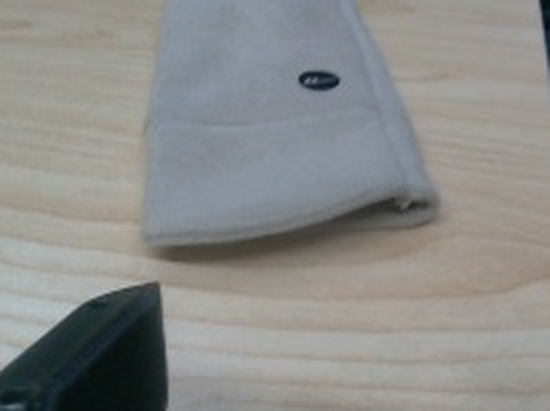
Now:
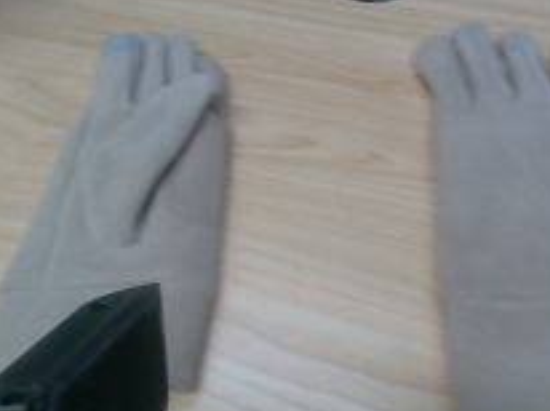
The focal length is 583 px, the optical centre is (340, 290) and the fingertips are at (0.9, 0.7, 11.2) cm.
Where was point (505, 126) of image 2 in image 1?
out of view
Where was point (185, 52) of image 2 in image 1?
out of view
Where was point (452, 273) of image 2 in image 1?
[159, 105]
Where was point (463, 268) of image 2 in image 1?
[172, 101]
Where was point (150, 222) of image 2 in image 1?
out of view
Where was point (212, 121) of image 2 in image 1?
out of view
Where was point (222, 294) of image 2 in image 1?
out of view
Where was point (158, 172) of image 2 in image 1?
out of view
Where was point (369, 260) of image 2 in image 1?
[76, 115]
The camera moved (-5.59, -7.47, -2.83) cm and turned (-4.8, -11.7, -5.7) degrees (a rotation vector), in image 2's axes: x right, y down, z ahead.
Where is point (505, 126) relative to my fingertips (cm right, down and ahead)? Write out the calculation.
Match in image 1: out of view, so can't triangulate
Depth ≈ 26.2 cm
Right of the camera = (x - centre x) × depth / focal length = (505 - 340) × 26.2 / 583 = 7.4 cm
Down from the camera = (y - centre y) × depth / focal length = (126 - 290) × 26.2 / 583 = -7.4 cm
From the fingertips = (right, down, depth) - fingertips = (7.4, -7.4, 26.2) - (0.9, 0.7, 11.2) = (6.5, -8.1, 15.0) cm
Would closing now pinch that exact spot? no
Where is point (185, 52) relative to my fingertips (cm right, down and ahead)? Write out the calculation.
Match in image 1: out of view, so can't triangulate
Depth ≈ 31.8 cm
Right of the camera = (x - centre x) × depth / focal length = (185 - 340) × 31.8 / 583 = -8.5 cm
Down from the camera = (y - centre y) × depth / focal length = (52 - 290) × 31.8 / 583 = -13.0 cm
From the fingertips = (right, down, depth) - fingertips = (-8.5, -13.0, 31.8) - (0.9, 0.7, 11.2) = (-9.4, -13.7, 20.6) cm
Would closing now pinch that exact spot? no
